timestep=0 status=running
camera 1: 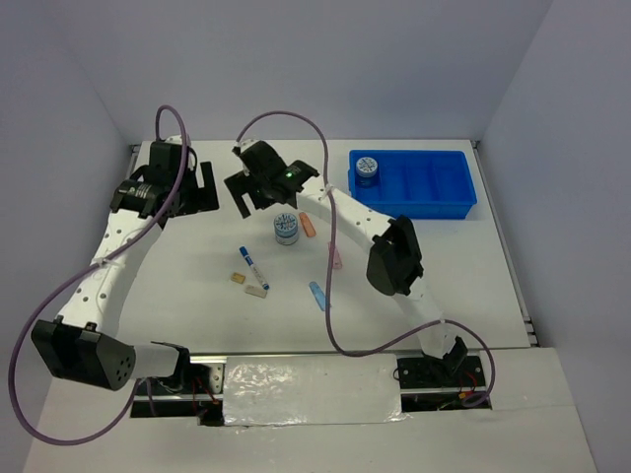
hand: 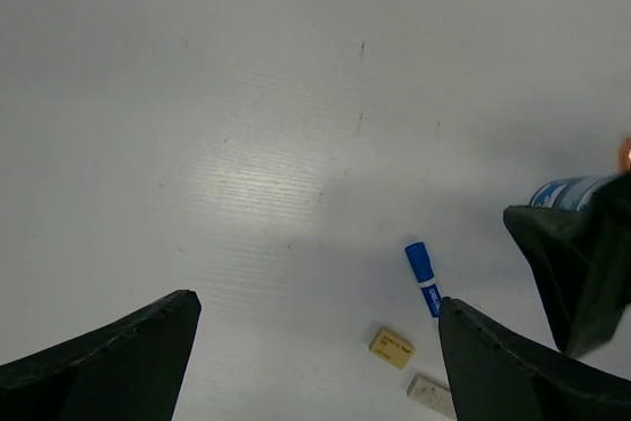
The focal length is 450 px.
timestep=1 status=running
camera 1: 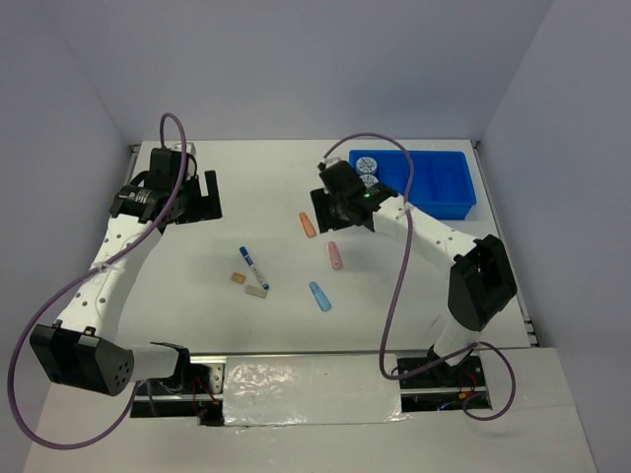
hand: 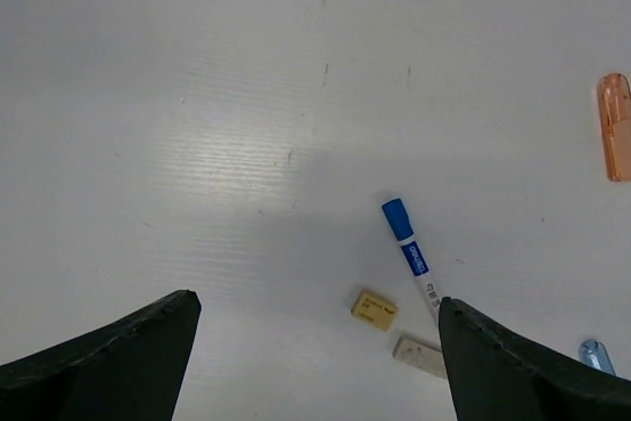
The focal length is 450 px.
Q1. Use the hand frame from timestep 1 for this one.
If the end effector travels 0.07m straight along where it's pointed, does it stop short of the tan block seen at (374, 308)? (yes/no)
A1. Yes

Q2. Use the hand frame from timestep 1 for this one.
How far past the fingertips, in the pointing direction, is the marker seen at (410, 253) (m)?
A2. 0.145m

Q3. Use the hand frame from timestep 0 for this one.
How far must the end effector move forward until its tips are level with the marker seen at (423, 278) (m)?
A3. 0.137m

